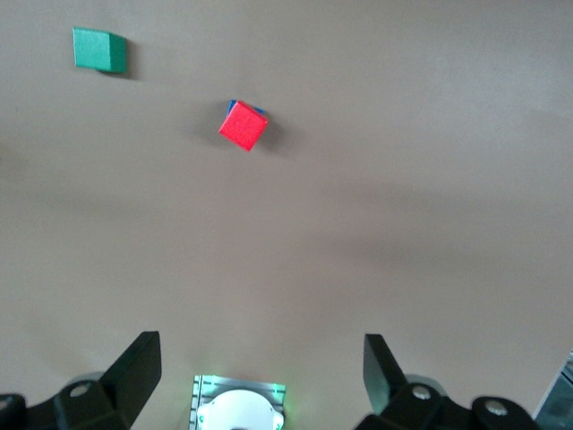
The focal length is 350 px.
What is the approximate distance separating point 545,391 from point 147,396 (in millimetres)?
940

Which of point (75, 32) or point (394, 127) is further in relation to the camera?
point (394, 127)

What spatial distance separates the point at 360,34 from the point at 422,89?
0.425 feet

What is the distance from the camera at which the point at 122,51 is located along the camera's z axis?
50.8 cm

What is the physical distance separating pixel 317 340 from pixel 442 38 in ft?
1.901

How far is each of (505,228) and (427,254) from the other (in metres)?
0.148

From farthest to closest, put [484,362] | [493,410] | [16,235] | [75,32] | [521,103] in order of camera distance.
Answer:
[484,362] > [16,235] > [521,103] > [75,32] > [493,410]

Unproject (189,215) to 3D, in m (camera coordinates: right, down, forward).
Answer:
(-0.174, -0.002, 0.606)

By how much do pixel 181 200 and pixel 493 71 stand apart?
0.549 meters

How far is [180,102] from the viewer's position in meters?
0.545

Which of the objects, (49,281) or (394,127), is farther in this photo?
(49,281)

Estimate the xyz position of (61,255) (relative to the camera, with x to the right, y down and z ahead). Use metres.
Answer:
(-0.414, 0.072, 0.625)

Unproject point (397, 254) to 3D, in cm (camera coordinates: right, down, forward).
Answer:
(20.3, 7.1, 64.2)

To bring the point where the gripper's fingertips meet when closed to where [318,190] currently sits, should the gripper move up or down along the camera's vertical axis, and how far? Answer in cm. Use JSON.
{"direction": "up", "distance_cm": 10.5}

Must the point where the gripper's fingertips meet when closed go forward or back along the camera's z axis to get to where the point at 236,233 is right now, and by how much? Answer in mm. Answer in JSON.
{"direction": "forward", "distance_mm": 456}

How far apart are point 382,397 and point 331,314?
57.7 cm

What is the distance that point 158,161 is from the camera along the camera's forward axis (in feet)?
1.883

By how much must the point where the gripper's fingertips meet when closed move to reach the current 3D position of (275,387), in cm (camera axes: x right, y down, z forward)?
(-1.8, 30.7, 57.5)

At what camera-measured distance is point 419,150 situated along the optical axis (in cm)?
57.9

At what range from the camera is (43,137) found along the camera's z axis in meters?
0.556

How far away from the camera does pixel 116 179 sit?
582 millimetres

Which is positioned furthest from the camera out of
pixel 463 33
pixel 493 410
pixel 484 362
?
pixel 484 362

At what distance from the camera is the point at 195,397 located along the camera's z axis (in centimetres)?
74.3

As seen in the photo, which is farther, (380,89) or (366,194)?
(366,194)

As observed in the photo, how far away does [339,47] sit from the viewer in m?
0.525

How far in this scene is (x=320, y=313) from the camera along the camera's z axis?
679 mm

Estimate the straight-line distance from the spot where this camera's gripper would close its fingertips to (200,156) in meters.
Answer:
0.460
